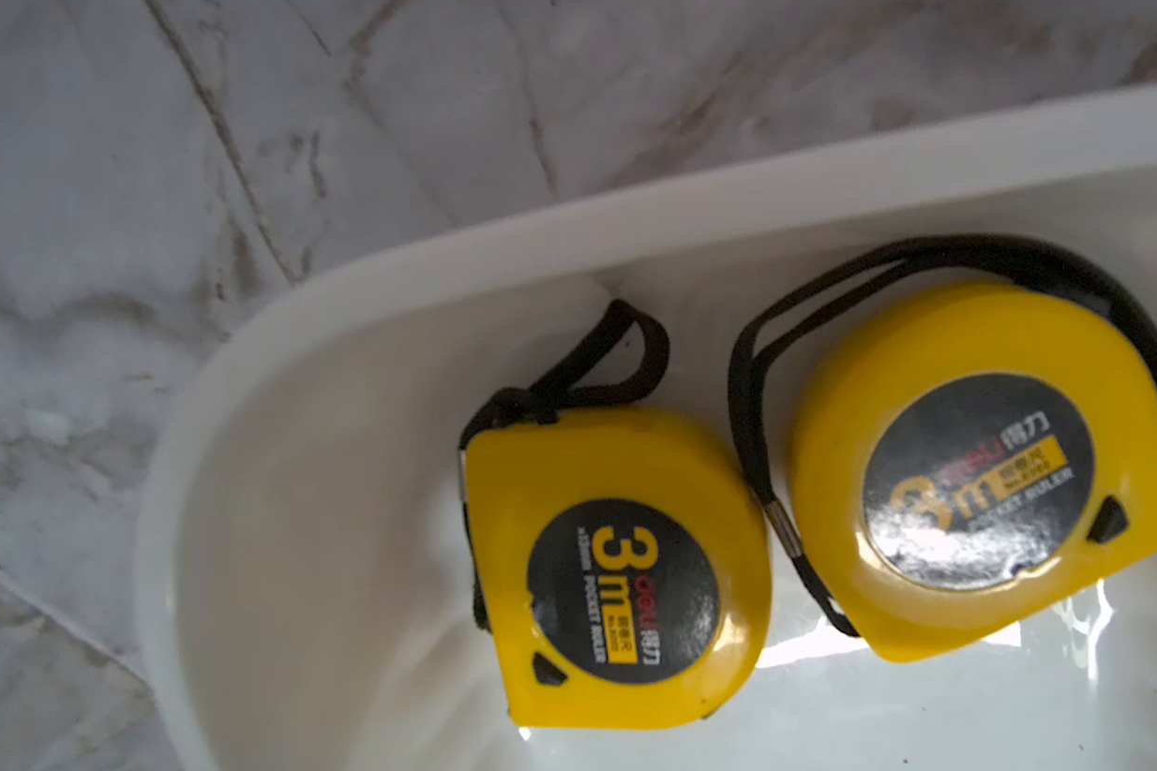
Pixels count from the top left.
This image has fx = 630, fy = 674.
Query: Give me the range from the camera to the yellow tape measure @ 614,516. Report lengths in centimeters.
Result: Estimated at 10.7 centimeters.
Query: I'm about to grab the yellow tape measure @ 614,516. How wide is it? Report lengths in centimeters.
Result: Around 5.1 centimeters across.
